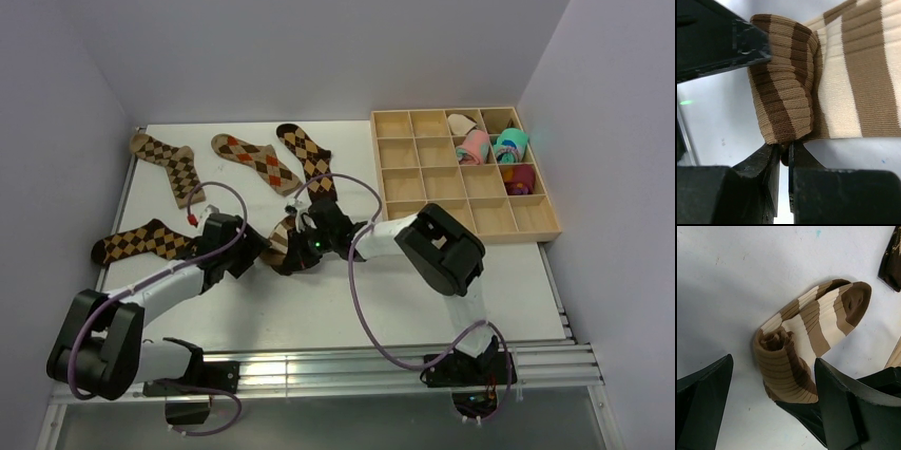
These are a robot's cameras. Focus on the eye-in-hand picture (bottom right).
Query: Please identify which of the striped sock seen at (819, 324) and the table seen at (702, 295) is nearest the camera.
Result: the table
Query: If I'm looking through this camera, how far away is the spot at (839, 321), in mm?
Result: 224 mm
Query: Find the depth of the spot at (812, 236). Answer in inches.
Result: 7 in
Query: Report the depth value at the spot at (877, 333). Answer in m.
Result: 0.31 m
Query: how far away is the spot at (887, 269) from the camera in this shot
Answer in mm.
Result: 243 mm
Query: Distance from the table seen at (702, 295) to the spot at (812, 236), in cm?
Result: 11 cm
